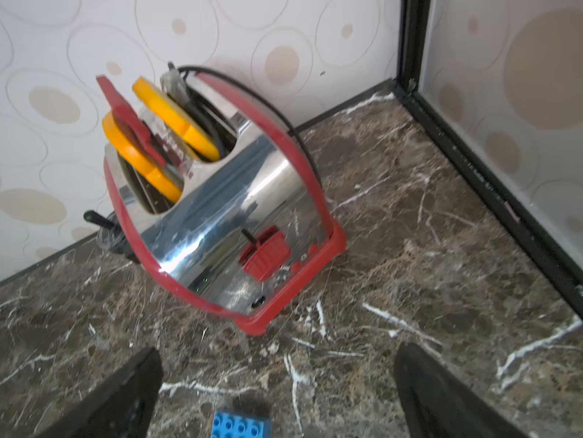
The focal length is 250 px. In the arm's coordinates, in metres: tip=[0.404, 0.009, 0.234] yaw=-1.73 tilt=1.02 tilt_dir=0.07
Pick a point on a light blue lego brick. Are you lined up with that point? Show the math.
Light blue lego brick: at (231, 420)
Where the gripper would land, going straight down: (348, 365)
Gap right in the image: about -0.134 m
Gap up in the image: about -0.052 m
Image right, in the arm's axes = (cos(yaw), sin(yaw)) = (cos(-1.73), sin(-1.73)) = (-0.159, -0.987)
Image up, in the arm's axes = (-sin(yaw), cos(yaw)) = (0.987, -0.159)
Move = gap right * image right + gap up * image up = -0.134 * (-0.159, -0.987) + (-0.052) * (0.987, -0.159) = (-0.030, 0.141) m
Goal = tip + move = (0.404, 0.009) + (-0.030, 0.141) = (0.374, 0.150) m
Length of the move = sqrt((-0.030)^2 + 0.141^2) = 0.144 m
Lined up (within 0.02 m)? 0.144 >= 0.02, so no
